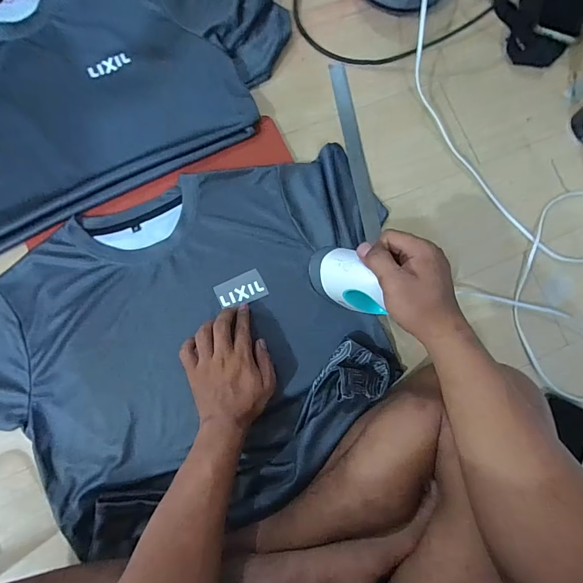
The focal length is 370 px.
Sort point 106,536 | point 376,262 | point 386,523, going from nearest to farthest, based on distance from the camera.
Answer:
point 376,262
point 386,523
point 106,536

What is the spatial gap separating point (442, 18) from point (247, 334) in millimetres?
605

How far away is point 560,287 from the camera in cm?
58.0

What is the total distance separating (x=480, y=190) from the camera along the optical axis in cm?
56.8

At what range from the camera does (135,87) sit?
550 mm

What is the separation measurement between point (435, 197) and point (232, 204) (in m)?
0.300

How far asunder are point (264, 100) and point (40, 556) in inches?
27.10

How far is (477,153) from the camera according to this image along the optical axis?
0.586m

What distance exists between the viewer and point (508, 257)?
1.864 ft

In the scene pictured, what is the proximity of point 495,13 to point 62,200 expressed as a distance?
28.94 inches

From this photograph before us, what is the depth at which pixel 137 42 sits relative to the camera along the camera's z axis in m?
0.545

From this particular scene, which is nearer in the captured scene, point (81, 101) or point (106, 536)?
point (106, 536)

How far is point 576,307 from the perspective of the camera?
23.91 inches

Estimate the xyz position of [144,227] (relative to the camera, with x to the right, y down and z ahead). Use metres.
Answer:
(-0.204, -0.089, 0.514)

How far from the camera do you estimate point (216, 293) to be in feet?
1.693

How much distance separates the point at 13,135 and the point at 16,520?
517 mm

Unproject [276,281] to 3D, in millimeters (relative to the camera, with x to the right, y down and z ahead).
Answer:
(-22, -14, 525)

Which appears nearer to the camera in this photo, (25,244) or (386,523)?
(386,523)

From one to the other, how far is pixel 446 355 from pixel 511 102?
494 millimetres

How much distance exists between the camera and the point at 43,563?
45.7 centimetres

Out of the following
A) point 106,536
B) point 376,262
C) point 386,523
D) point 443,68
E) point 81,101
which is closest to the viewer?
point 376,262

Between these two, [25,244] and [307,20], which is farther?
[307,20]

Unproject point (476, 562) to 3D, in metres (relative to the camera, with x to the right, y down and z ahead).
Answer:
(0.175, 0.258, 0.352)
